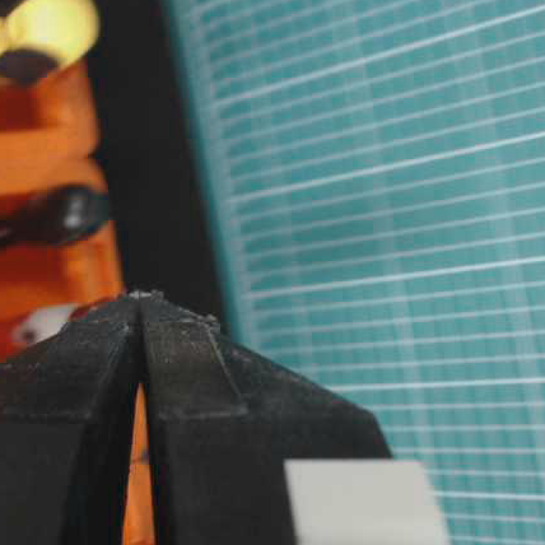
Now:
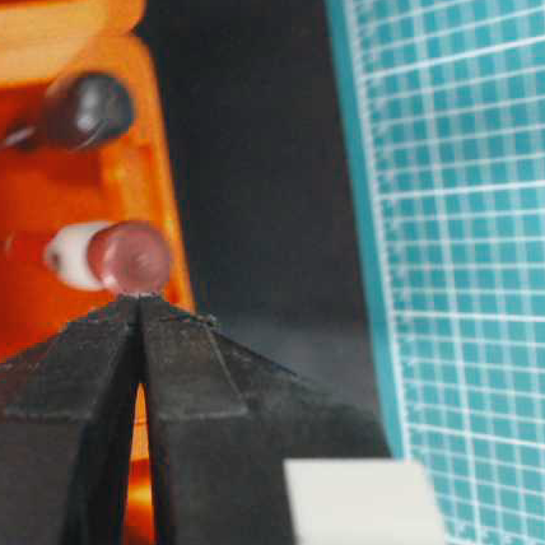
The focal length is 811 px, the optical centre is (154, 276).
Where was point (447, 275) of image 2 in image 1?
[306, 359]
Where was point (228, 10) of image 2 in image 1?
[109, 147]
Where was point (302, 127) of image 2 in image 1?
[177, 243]
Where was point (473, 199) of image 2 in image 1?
[323, 296]
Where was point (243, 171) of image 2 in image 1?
[125, 281]
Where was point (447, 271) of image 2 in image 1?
[306, 356]
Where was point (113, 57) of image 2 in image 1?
[78, 176]
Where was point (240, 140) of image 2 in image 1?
[121, 255]
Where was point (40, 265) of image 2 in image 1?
[2, 348]
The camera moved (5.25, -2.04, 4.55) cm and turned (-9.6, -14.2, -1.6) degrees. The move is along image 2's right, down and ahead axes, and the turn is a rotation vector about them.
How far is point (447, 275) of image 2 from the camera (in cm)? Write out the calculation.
Same point in image 1: (306, 359)
Lens distortion: small
With the camera's turn undone = (306, 359) rotated by (9.6, 14.2, 1.6) degrees = (528, 231)
Parallax in x = 528 - 447 = 81 px
Pixels from centre = 528 - 154 = 374 px
Depth = (focal length · move right - pixels from centre · move ahead) / parallax = (811 · 5.25 - 374 · 4.55) / 81 = (4257.75 - 1701.7) / 81 = 2556.05 / 81 = 31.6 cm
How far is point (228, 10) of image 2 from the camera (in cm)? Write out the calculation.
Same point in image 1: (109, 147)
Lens distortion: small
With the camera's turn undone = (109, 147) rotated by (9.6, 14.2, 1.6) degrees = (321, 0)
Parallax in x = 321 - 228 = 93 px
Pixels from centre = 321 - 154 = 167 px
Depth = (focal length · move right - pixels from centre · move ahead) / parallax = (811 · 5.25 - 167 · 4.55) / 93 = (4257.75 - 759.85) / 93 = 3497.9 / 93 = 37.6 cm
